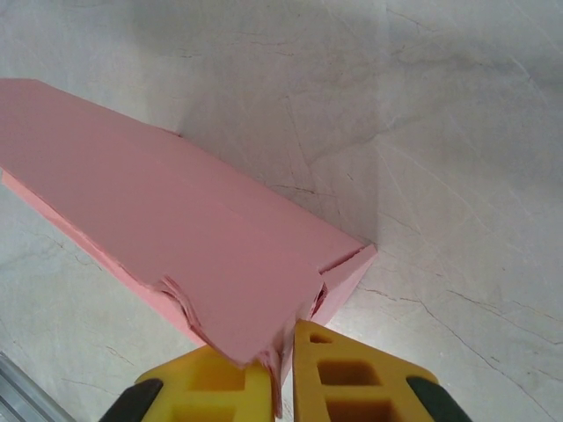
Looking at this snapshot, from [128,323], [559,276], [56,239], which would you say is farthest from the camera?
[56,239]

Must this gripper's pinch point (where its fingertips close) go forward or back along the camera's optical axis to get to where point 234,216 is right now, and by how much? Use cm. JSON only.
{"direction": "forward", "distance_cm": 2.2}

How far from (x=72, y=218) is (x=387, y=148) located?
14.9 centimetres

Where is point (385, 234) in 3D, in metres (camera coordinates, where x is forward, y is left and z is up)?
(0.186, -0.058, -0.012)

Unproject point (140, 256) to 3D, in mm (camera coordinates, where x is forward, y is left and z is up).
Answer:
(89, 35, -11)

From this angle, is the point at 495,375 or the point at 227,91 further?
the point at 227,91

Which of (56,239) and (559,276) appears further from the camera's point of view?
(56,239)

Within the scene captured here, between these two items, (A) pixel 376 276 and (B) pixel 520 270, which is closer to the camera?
(B) pixel 520 270

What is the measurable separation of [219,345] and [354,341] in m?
0.03

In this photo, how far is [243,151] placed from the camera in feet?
0.72

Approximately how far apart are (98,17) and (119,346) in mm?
261

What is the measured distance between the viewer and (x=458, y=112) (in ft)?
0.55

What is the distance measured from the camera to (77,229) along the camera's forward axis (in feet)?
0.30

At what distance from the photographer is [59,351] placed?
318 mm

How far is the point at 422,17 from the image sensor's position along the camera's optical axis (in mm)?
170

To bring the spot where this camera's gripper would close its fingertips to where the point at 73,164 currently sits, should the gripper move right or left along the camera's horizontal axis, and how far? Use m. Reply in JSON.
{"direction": "left", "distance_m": 0.069}

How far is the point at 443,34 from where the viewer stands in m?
0.17

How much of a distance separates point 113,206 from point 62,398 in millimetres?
322

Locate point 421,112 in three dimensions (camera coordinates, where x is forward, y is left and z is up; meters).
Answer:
(0.174, -0.073, 0.051)

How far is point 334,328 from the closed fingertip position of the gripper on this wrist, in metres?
0.12

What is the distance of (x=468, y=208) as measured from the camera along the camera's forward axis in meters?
0.17

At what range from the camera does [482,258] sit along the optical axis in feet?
0.55

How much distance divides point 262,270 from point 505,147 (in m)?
0.14

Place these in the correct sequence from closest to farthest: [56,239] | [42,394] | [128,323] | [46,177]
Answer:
[46,177] < [128,323] < [56,239] < [42,394]

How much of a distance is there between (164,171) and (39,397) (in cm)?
35.0

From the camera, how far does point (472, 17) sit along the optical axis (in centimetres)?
16.1

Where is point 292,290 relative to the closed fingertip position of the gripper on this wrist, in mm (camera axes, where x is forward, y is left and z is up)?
(1, -3, 14)
